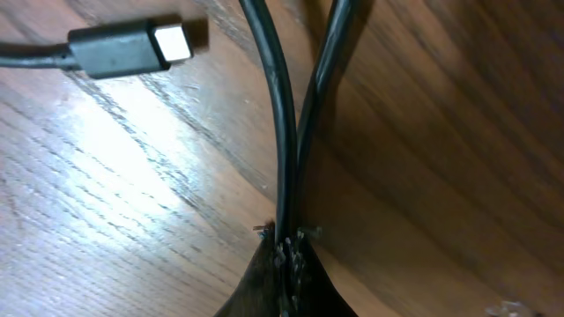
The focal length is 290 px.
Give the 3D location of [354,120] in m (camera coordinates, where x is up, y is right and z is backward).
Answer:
(0.010, 0.021, -0.079)

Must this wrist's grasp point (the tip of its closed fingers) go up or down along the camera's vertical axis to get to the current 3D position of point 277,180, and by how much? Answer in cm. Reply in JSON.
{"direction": "up", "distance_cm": 2.8}

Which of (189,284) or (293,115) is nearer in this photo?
(293,115)

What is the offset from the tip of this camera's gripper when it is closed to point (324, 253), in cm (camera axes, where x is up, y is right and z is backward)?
(0.2, 1.6, -0.3)

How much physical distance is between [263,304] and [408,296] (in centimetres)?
7.1

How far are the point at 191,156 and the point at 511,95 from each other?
90mm

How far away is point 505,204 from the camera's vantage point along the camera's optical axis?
8.9 centimetres

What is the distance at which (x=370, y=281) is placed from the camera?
10.3 centimetres

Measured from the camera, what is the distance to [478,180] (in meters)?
0.086

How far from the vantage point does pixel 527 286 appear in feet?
0.336

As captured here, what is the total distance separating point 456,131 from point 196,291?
0.340 feet

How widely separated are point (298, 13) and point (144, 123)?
5.1 cm

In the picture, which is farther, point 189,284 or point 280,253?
point 189,284

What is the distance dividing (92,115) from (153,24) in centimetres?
3.2

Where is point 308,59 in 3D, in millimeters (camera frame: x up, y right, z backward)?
(25, 8, -73)

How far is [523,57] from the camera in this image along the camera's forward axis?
72 millimetres

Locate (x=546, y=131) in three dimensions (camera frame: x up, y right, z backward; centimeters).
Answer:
(0.7, 7.5, -7.9)

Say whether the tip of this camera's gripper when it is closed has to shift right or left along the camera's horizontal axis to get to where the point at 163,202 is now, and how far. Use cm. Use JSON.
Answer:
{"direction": "left", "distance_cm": 3.7}

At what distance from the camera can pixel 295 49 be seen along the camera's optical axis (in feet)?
0.237

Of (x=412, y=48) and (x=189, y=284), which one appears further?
(x=189, y=284)

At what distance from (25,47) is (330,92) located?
3.15 inches

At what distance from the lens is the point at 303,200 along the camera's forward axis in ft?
0.292

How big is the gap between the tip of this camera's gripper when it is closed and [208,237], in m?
0.025

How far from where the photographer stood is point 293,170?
0.078 meters

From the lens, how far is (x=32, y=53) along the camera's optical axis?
2.87 inches
